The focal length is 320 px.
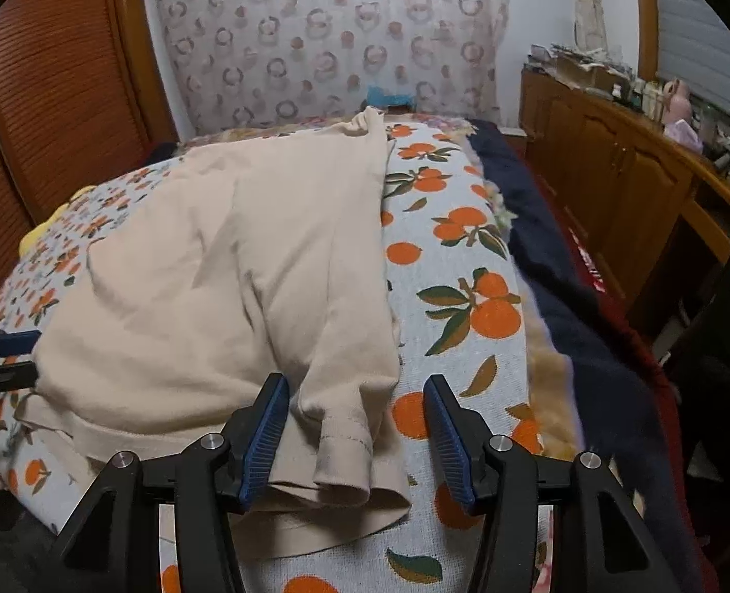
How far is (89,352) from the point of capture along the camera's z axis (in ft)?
0.394

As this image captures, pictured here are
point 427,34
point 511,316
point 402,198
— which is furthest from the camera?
point 427,34

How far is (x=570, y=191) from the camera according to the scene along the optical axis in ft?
4.184

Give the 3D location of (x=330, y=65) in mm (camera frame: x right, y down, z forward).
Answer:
(-202, -1461, 1612)

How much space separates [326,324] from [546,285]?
1.711 ft

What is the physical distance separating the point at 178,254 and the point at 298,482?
0.165 meters

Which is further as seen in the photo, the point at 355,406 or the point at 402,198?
the point at 402,198

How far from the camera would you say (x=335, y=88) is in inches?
68.14

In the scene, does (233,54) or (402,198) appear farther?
(233,54)

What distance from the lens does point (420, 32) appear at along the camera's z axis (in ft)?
4.644

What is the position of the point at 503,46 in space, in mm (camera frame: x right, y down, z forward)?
(891, -1577, 1399)

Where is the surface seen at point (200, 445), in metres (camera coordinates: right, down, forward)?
(-0.043, 0.039, 0.069)

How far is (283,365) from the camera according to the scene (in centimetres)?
11.3

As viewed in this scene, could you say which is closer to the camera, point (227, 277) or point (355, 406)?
point (355, 406)

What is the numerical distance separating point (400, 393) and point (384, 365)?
0.031 metres

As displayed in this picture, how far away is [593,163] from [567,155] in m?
0.255

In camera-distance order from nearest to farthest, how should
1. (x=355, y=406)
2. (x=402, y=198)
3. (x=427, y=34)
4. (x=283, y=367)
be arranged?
(x=355, y=406)
(x=283, y=367)
(x=402, y=198)
(x=427, y=34)

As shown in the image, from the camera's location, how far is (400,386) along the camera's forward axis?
0.412ft

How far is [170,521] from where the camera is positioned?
8.1cm

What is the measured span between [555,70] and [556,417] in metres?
1.773

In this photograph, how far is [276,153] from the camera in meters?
0.262

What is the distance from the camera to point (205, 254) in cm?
17.2
